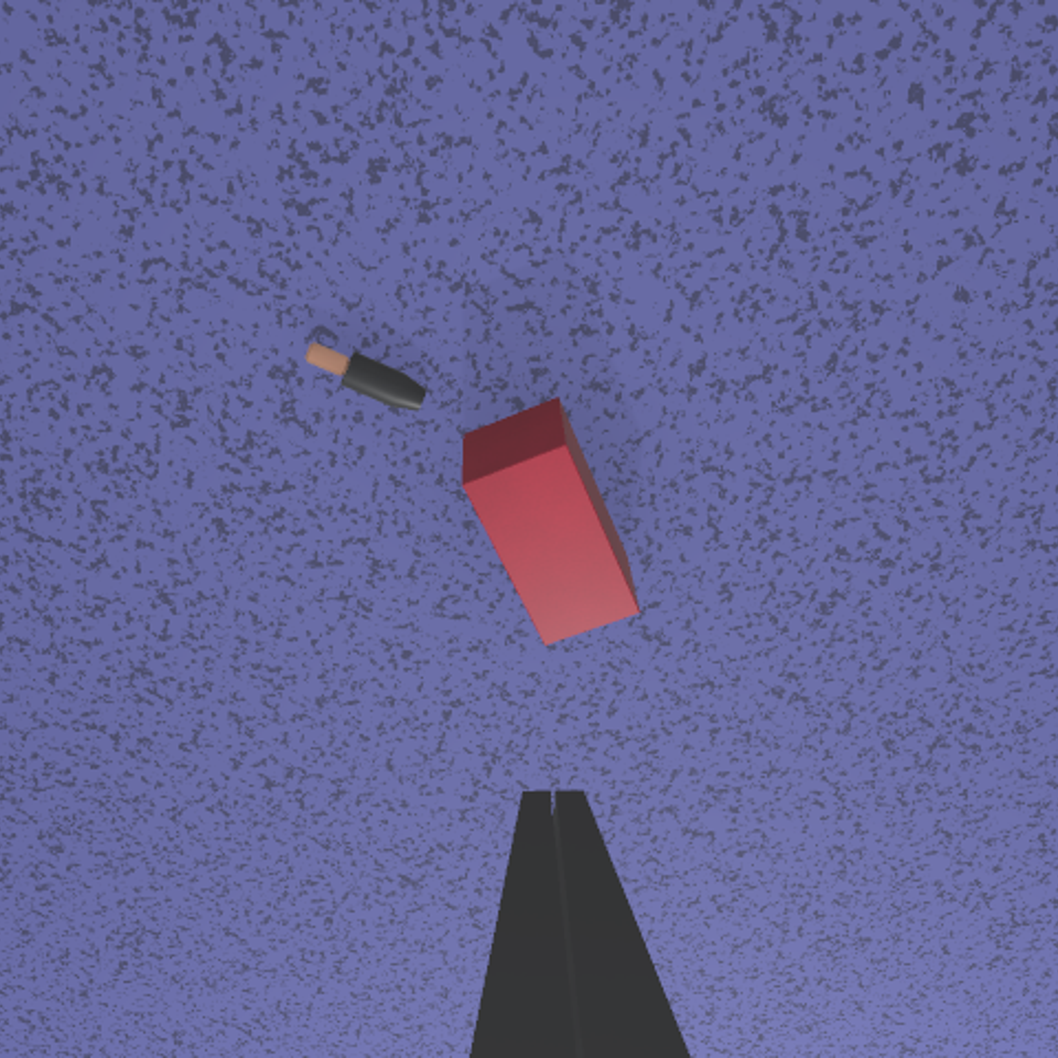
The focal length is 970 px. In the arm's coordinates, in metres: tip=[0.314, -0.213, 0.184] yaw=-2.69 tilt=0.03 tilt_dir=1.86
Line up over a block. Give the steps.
Block: pixel (547, 521)
Where the gripper would land: (525, 483)
Error right in the picture ≈ 0.006 m
Error up in the picture ≈ -0.011 m
Picture right, in the arm's axes = (cos(yaw), sin(yaw)) = (cos(-2.69), sin(-2.69)) = (-0.900, -0.436)
Picture up, in the arm's axes = (-sin(yaw), cos(yaw)) = (0.436, -0.900)
Move = error right × picture right + error up × picture up = 0.006 × (-0.900, -0.436) + (-0.011) × (0.436, -0.900) = (-0.010, 0.007) m
New position = tip + move = (0.314, -0.213) + (-0.010, 0.007) = (0.304, -0.206) m
Distance to move = √((-0.010)² + 0.007²) = 0.012 m
Already lined up (within 0.02 m)? 0.012 < 0.02, so yes
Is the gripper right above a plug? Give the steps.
Plug: pixel (369, 378)
Where the gripper would land: (525, 483)
Error right in the picture ≈ -0.040 m
Error up in the picture ≈ 0.021 m
Picture right, in the arm's axes = (cos(yaw), sin(yaw)) = (cos(-2.69), sin(-2.69)) = (-0.900, -0.436)
Picture up, in the arm's axes = (-sin(yaw), cos(yaw)) = (0.436, -0.900)
Move = error right × picture right + error up × picture up = -0.040 × (-0.900, -0.436) + 0.021 × (0.436, -0.900) = (0.045, -0.001) m
New position = tip + move = (0.314, -0.213) + (0.045, -0.001) = (0.359, -0.214) m
Distance to move = √(0.045² + (-0.001)²) = 0.045 m
Lined up (within 0.02 m)? 0.045 ≥ 0.02, so no
